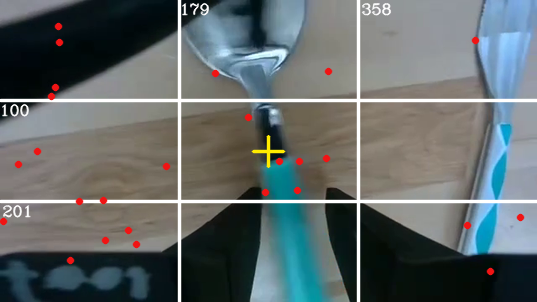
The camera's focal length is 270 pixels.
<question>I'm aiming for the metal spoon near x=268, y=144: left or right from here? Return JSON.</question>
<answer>{"value": "left"}</answer>
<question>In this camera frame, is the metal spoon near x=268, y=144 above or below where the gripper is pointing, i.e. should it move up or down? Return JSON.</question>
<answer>{"value": "up"}</answer>
